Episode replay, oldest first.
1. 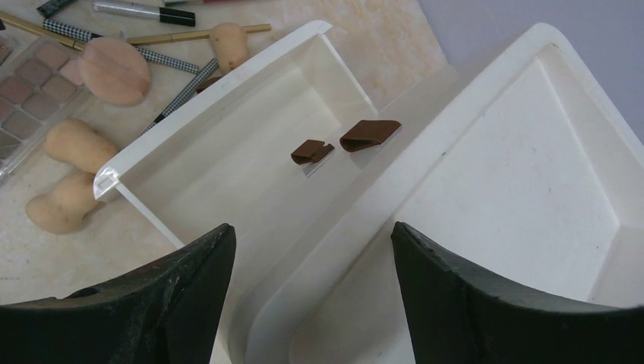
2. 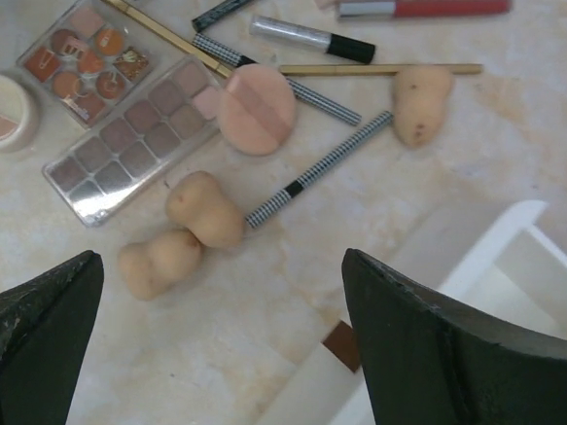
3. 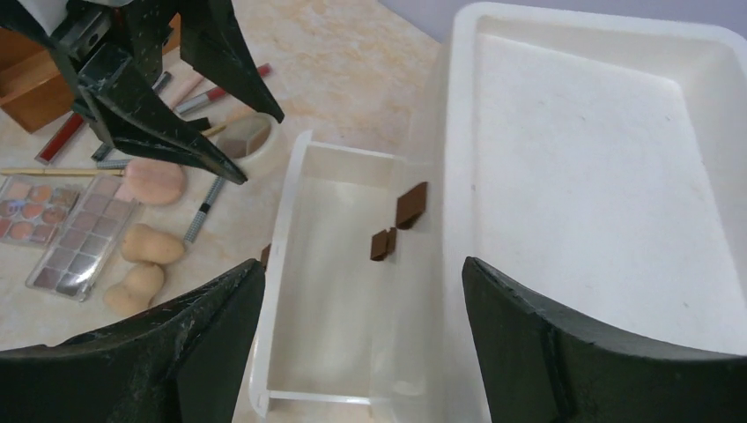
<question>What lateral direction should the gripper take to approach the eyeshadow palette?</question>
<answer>left</answer>
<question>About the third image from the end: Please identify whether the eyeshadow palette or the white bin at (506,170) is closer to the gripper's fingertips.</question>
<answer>the white bin</answer>
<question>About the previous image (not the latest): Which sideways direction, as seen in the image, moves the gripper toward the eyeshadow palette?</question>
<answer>left</answer>
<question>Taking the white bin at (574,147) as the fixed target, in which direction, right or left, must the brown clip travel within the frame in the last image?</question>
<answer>right</answer>
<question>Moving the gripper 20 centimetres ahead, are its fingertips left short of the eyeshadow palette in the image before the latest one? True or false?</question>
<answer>false</answer>
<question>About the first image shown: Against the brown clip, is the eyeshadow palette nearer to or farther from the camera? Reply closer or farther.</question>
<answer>farther</answer>
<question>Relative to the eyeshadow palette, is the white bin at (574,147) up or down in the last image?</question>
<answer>up</answer>
